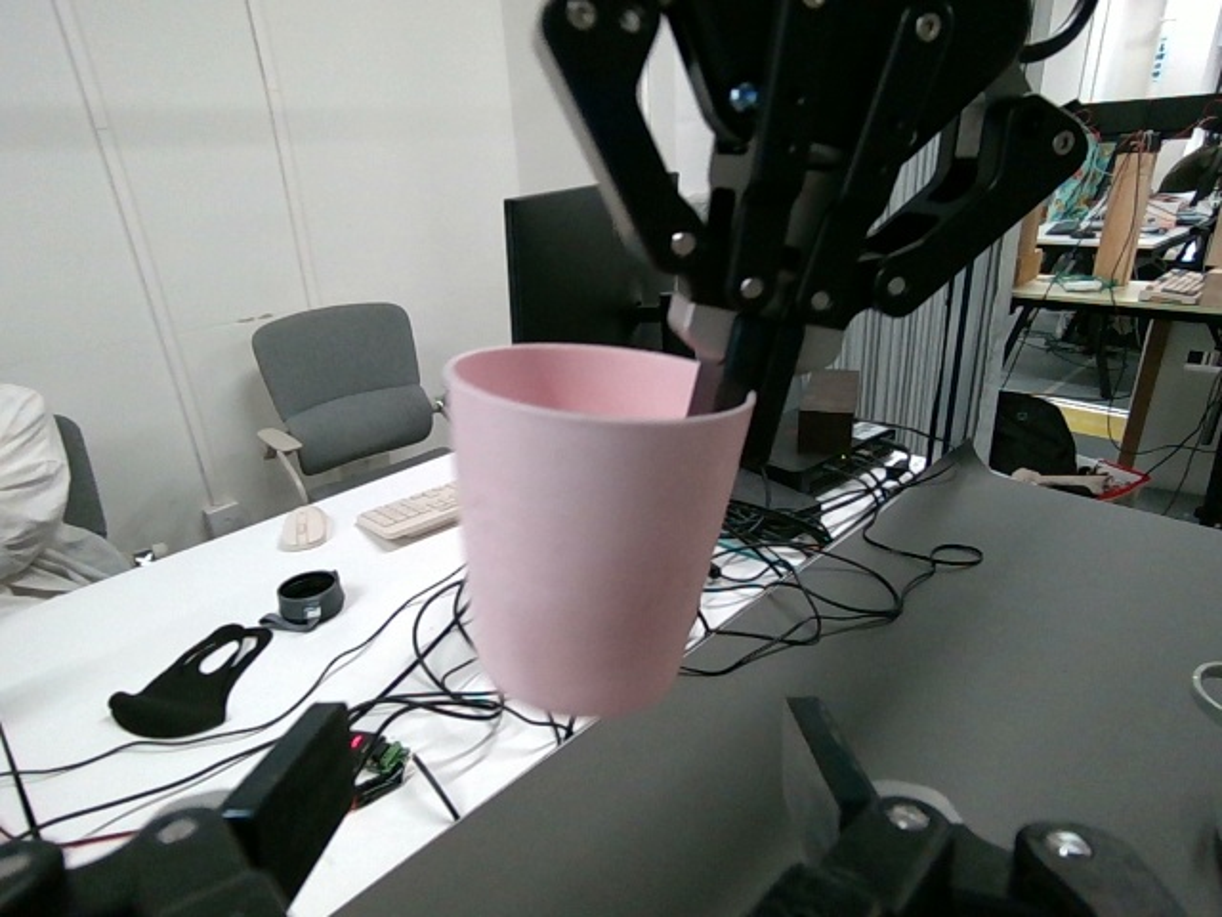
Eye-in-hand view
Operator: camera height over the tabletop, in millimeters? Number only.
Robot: 496
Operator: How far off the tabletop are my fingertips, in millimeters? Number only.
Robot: 375
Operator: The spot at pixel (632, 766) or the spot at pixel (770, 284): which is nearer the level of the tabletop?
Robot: spot at pixel (632, 766)
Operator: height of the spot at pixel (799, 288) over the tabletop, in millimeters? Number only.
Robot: 460
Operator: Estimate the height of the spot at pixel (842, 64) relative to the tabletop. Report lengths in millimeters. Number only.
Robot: 510
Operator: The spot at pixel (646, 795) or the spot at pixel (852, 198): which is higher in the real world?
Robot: spot at pixel (852, 198)
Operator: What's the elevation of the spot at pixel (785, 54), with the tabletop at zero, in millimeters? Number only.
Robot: 513
